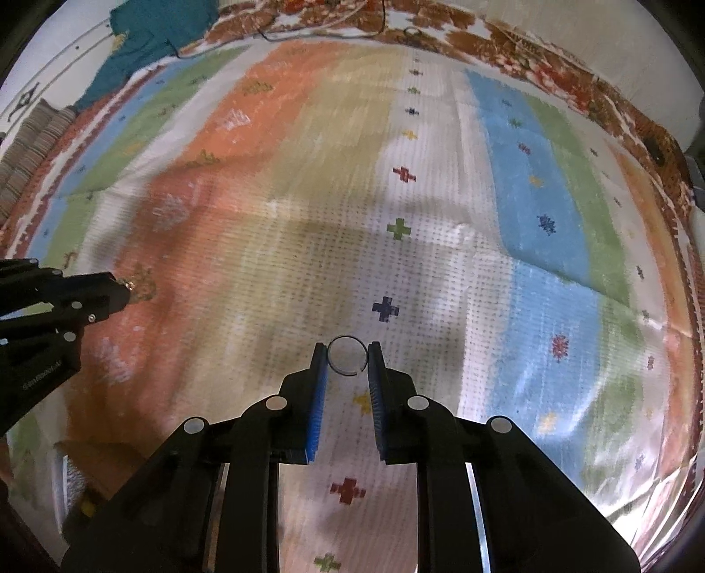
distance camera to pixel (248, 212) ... 19cm
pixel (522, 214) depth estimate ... 20cm
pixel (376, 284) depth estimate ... 17cm
